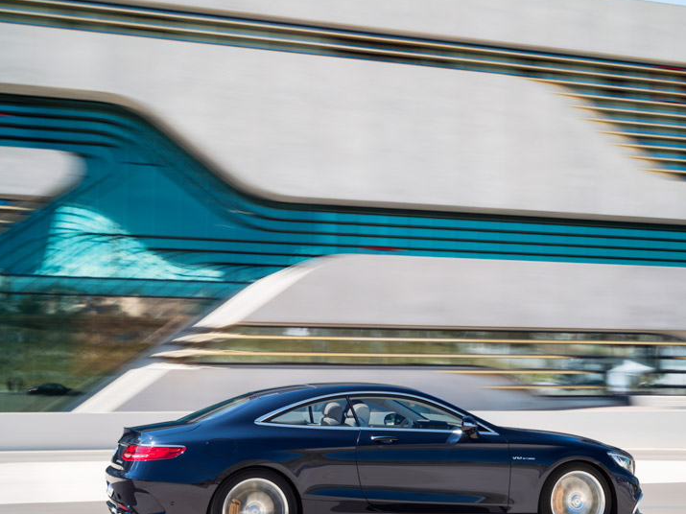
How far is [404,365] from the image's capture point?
16.8 metres

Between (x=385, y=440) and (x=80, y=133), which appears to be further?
(x=80, y=133)

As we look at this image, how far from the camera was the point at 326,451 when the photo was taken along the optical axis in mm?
6280

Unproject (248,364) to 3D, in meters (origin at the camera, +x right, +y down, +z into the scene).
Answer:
(-1.85, 2.13, 16.07)

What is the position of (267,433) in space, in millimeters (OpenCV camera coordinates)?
(-581, 1358, 6247)

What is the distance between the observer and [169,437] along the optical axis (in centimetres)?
605

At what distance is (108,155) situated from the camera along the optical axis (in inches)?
655

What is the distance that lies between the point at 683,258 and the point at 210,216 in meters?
10.9

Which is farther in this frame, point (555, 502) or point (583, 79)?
point (583, 79)

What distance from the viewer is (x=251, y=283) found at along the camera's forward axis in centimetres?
1675

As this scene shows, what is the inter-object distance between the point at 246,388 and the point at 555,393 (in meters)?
6.53

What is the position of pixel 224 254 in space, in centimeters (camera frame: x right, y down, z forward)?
(-243, -5, 1676)

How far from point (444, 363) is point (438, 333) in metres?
0.66

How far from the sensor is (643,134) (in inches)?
734

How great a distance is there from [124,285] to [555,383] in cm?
915

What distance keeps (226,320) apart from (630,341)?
8.87 metres

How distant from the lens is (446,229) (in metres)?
17.7

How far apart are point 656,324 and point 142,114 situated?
12.0m

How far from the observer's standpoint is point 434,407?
6.84 meters

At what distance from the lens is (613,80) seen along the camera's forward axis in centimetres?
1866

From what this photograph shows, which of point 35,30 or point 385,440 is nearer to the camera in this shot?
point 385,440
